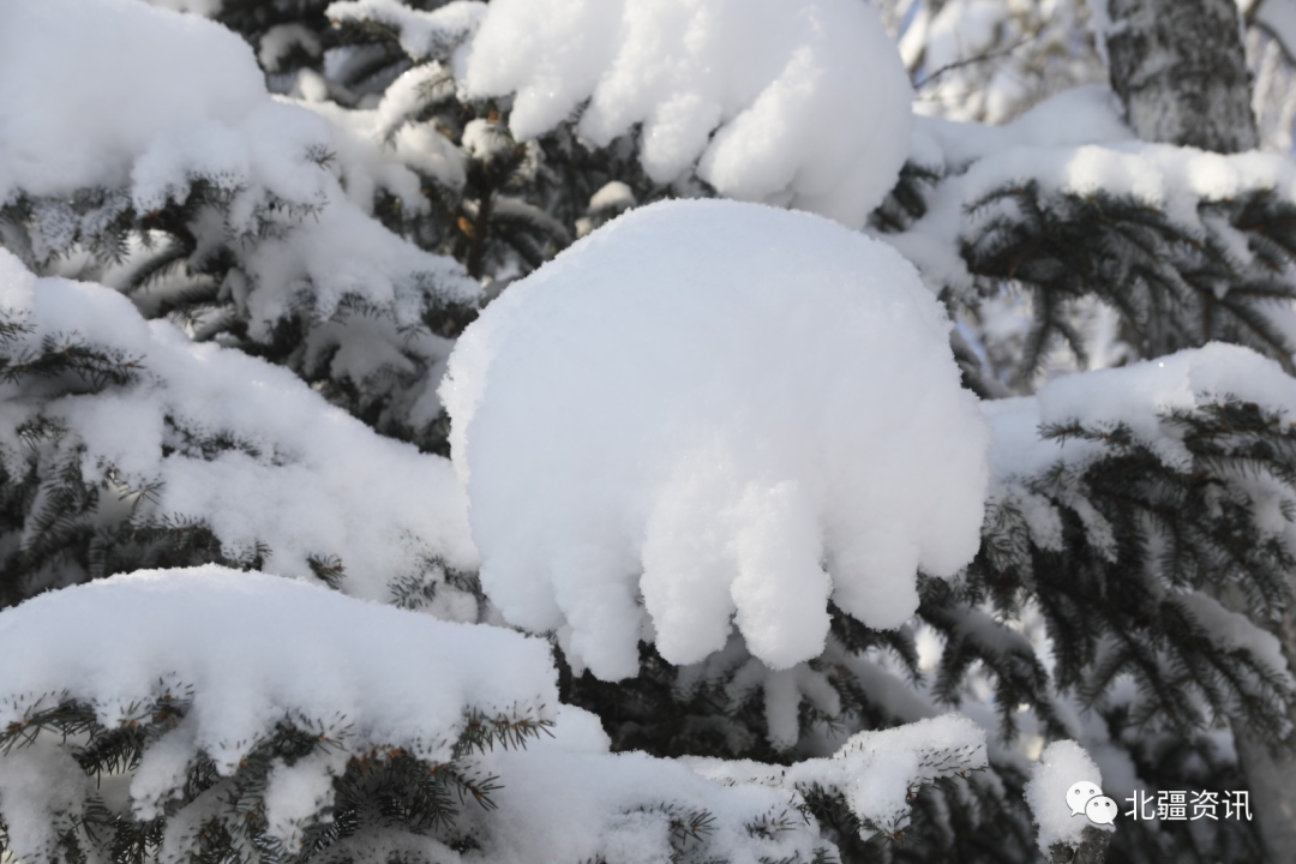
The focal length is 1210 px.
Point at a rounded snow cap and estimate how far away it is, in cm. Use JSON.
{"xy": [713, 438], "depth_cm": 81.7}
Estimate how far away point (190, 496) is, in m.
1.020
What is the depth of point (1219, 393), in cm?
111.8
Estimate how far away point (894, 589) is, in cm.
85.1
